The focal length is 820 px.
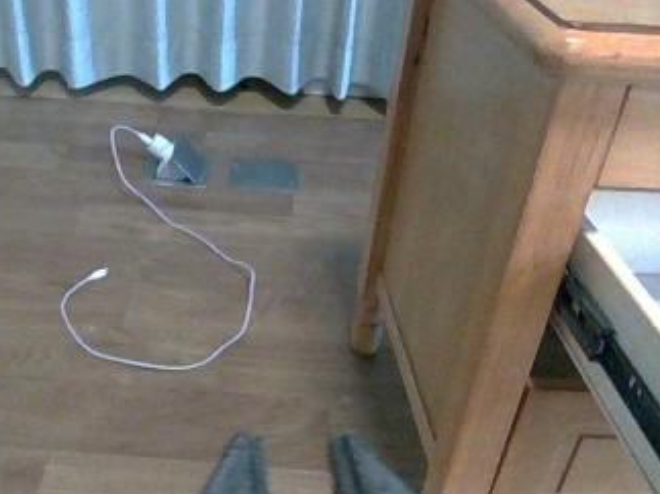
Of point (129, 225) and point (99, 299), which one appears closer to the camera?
point (99, 299)

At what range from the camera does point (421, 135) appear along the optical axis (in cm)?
80.5

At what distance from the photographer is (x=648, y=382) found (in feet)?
1.447

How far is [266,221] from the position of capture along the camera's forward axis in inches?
53.83

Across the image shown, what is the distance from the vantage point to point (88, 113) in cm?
173.9

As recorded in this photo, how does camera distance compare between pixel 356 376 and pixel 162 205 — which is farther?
pixel 162 205

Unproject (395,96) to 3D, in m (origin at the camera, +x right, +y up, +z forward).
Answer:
(0.064, 0.151, 0.859)

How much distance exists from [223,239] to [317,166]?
360 mm

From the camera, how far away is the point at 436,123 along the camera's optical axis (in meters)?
0.747

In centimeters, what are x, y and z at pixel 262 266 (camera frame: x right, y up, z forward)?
(-10.3, -3.0, 123.3)

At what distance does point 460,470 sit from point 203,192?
921mm

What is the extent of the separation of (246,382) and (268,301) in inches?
7.56

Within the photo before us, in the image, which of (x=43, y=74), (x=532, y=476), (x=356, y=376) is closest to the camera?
(x=532, y=476)

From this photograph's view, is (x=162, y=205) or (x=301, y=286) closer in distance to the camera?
(x=301, y=286)

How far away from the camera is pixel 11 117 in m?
1.675

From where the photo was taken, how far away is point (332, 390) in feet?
3.231

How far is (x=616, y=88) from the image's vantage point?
46.9 cm

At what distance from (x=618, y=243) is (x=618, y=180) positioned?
12.7 centimetres

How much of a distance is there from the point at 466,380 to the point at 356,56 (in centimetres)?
140.2

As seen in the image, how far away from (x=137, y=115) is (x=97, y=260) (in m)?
0.643

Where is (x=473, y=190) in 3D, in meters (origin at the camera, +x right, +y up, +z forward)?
(0.102, 0.040, 0.619)

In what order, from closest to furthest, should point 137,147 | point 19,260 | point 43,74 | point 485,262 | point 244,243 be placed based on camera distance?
point 485,262
point 19,260
point 244,243
point 137,147
point 43,74

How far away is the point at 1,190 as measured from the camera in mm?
1367
